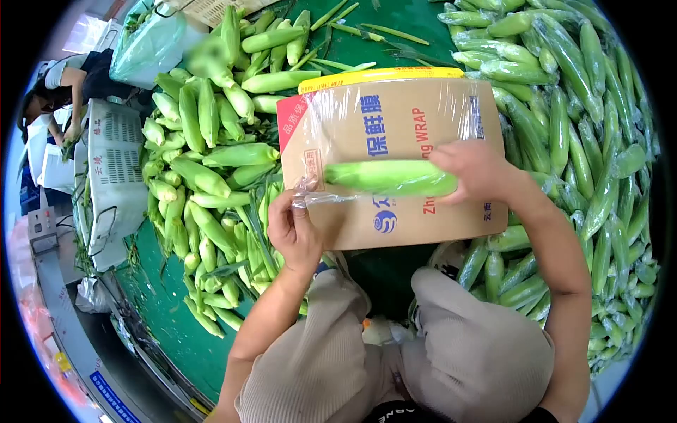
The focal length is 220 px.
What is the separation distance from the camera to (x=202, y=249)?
1.953ft

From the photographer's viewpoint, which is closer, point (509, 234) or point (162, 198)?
point (509, 234)

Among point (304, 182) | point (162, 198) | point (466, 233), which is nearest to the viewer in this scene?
point (304, 182)

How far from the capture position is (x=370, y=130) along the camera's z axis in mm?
352

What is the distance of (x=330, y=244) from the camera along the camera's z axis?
40.1 cm

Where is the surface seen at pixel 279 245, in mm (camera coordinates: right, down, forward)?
(-74, 44, 276)

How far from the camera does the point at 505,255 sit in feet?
1.365

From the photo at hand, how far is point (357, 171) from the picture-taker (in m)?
0.309

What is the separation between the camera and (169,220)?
55.4 cm

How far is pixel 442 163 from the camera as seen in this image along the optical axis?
0.903 ft

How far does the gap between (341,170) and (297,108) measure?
16.0cm

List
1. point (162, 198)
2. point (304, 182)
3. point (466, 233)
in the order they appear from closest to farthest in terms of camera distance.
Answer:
1. point (304, 182)
2. point (466, 233)
3. point (162, 198)

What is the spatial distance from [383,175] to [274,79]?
1.401ft

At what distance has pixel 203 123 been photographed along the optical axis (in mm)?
469

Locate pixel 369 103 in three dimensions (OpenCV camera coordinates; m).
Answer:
(0.059, -0.190, 0.344)

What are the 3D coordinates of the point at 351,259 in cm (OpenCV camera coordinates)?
(4.3, 13.5, 60.2)

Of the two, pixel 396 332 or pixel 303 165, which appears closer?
pixel 303 165

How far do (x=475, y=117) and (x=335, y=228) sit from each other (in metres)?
0.335

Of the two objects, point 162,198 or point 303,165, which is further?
point 162,198

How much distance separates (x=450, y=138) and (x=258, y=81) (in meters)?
0.492

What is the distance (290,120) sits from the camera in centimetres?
37.0

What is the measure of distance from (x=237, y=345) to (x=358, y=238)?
292 millimetres

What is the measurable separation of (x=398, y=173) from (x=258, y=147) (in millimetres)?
377
